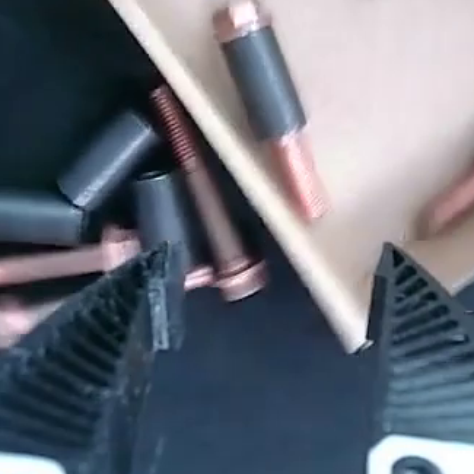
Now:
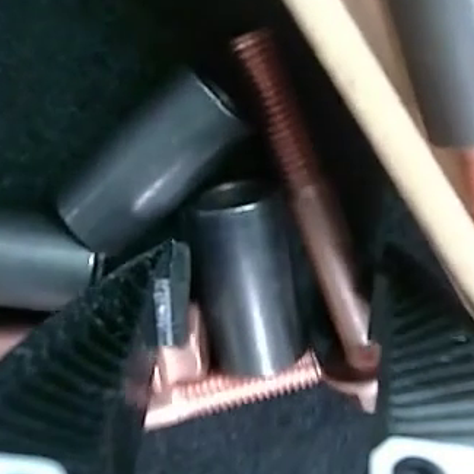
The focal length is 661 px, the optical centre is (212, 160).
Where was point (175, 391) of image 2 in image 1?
hidden
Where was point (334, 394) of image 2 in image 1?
[213, 306]
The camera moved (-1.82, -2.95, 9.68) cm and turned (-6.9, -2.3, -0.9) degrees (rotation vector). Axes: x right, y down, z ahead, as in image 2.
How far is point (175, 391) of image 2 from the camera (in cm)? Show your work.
Same point in image 1: hidden, so can't triangulate
Depth ≈ 13.8 cm
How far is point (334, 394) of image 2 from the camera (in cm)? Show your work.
Same point in image 1: (213, 306)
Lens distortion: small
Corrected for the turn = (213, 306) rotated by (6.9, 2.3, 0.9) degrees = (238, 225)
Parallax in y = 225 - 394 = -169 px
Pixels from centre = 225 - 160 = 65 px
Depth = (focal length · move down - pixels from centre · move ahead) / parallax = (661 · (-2.95) - 65 · 9.68) / (-169) = (-1949.95 - 629.2) / (-169) = -2579.15 / (-169) = 15.3 cm
